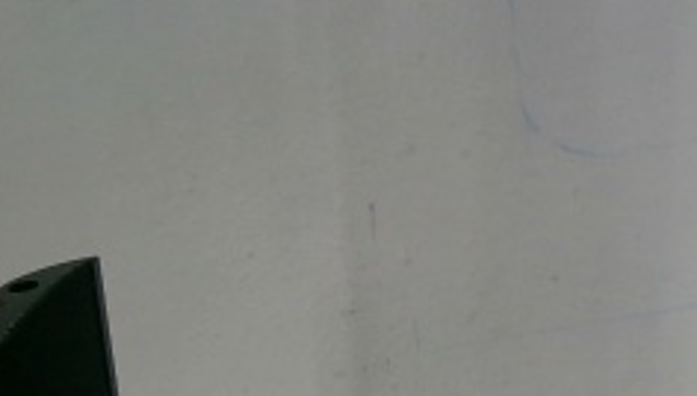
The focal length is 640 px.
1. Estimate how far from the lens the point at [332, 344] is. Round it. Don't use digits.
twenty-six centimetres
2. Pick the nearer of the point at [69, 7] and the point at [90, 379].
the point at [90, 379]
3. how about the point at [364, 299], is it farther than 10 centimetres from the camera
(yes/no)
yes
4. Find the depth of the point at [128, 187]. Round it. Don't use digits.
twenty-five centimetres
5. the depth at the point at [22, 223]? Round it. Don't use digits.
twenty-five centimetres
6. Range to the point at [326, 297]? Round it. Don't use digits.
twenty-six centimetres
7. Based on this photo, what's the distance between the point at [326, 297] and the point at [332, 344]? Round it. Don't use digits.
two centimetres
